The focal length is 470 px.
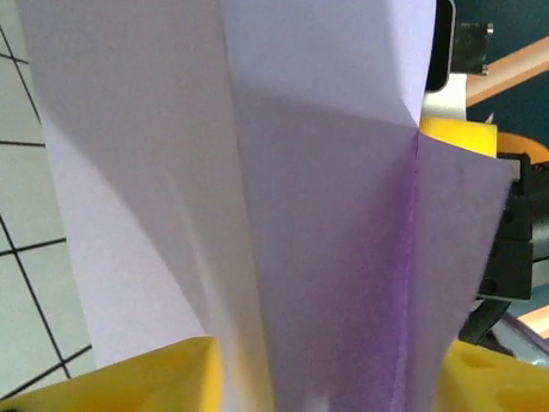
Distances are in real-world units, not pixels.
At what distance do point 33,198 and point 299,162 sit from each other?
41.7 cm

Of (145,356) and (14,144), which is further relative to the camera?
(14,144)

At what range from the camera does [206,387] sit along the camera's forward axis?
0.279 ft

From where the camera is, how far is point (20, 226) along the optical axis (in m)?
0.421

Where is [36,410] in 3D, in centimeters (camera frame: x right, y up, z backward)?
(-3.3, -2.8, -6.8)

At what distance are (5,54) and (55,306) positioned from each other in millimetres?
269

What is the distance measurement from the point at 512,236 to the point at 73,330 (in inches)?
14.69

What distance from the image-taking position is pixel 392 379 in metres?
0.110

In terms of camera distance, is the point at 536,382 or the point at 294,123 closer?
the point at 536,382

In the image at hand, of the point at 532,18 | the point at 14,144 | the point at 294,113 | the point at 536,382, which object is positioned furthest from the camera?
the point at 532,18

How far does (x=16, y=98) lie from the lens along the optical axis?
484 millimetres

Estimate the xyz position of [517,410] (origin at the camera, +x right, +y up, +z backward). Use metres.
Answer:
(0.036, -0.030, -0.068)

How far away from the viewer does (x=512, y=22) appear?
603mm

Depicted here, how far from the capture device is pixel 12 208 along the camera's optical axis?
0.421 m

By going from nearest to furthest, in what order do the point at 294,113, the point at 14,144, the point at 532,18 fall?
the point at 294,113 < the point at 14,144 < the point at 532,18

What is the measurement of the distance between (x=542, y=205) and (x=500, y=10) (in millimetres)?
471

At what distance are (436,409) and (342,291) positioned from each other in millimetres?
29

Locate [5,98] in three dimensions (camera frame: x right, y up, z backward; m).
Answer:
(-0.259, 0.105, -0.469)

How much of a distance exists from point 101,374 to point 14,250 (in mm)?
374

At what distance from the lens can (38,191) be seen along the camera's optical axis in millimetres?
459

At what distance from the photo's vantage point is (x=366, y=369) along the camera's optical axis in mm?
107

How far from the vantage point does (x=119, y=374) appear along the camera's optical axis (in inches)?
3.06
